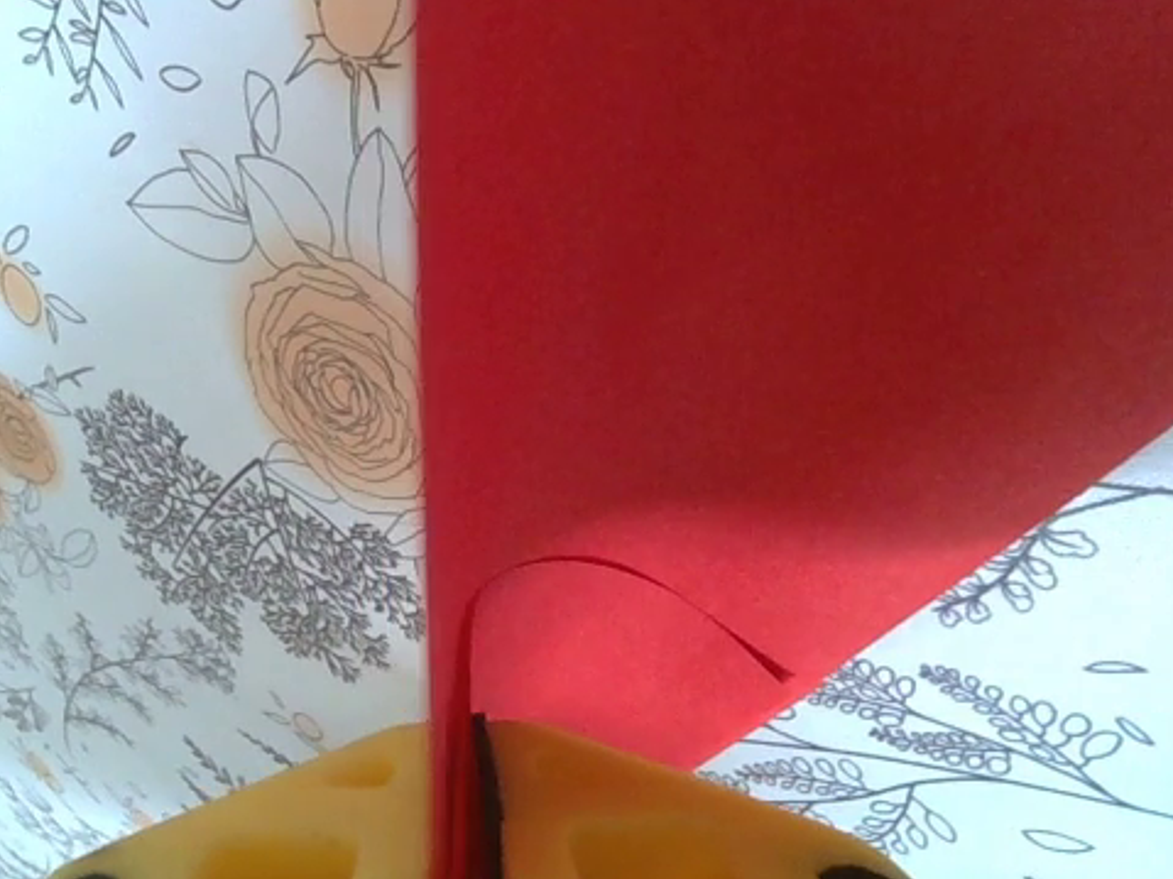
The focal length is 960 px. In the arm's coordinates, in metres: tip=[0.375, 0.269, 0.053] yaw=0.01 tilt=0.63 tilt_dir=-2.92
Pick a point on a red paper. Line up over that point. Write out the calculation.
Red paper: at (824, 118)
Spot straight below the gripper: (626, 562)
Error right in the picture ~ 0.013 m
Error up in the picture ~ 0.056 m
Picture right, in the arm's axes = (cos(yaw), sin(yaw)) = (cos(0.01), sin(0.01)) = (1.000, 0.010)
Picture up, in the arm's axes = (-sin(yaw), cos(yaw)) = (-0.010, 1.000)
Move = error right * picture right + error up * picture up = 0.013 * (1.000, 0.010) + 0.056 * (-0.010, 1.000) = (0.012, 0.056) m
New position = tip + move = (0.375, 0.269) + (0.012, 0.056) = (0.387, 0.325) m
Length of the move = sqrt(0.012**2 + 0.056**2) = 0.057 m
Lined up before moving (within 0.02 m)? 0.057 >= 0.02, so no
